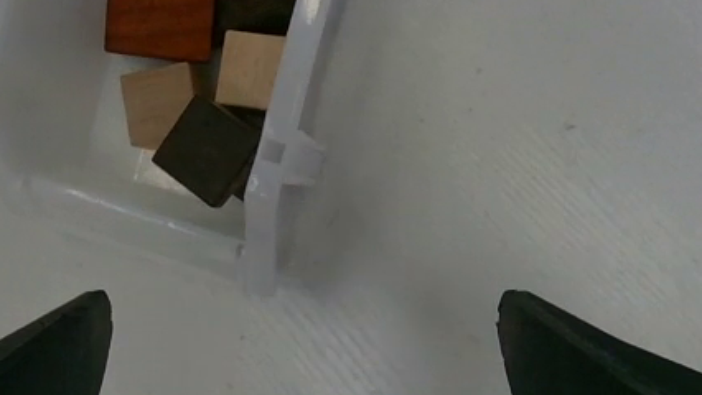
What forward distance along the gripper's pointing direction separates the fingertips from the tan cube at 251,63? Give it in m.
approximately 0.129 m

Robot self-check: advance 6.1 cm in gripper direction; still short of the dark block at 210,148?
yes

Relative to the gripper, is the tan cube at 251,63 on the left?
yes

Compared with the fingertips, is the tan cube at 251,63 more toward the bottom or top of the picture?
top

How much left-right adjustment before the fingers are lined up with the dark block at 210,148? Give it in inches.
1.4 in to the left

